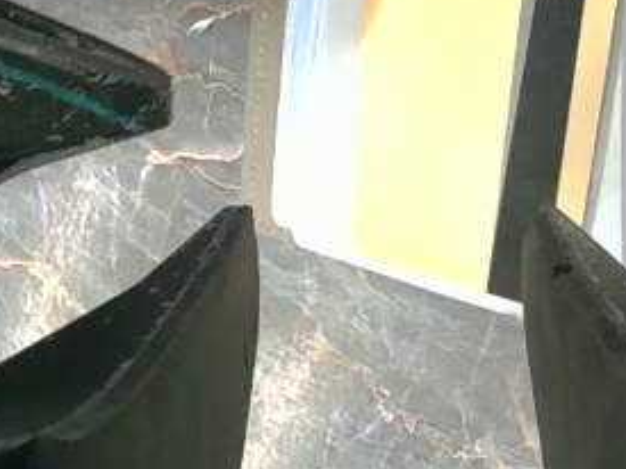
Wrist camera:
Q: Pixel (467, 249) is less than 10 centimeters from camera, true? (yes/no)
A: no
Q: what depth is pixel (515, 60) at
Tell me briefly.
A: It's roughly 19.6 centimeters from the lens.
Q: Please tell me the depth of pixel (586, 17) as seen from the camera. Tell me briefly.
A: 18.5 centimeters or so.
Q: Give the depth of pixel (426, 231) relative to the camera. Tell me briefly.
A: 22.1 centimeters or so.
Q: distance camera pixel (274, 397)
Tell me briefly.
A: Roughly 27.9 centimeters.
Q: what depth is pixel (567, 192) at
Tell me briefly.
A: 19.9 centimeters, roughly.
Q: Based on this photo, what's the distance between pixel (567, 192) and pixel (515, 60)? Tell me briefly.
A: 2.9 centimeters
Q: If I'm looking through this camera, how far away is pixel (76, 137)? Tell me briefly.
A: Roughly 18.3 centimeters.
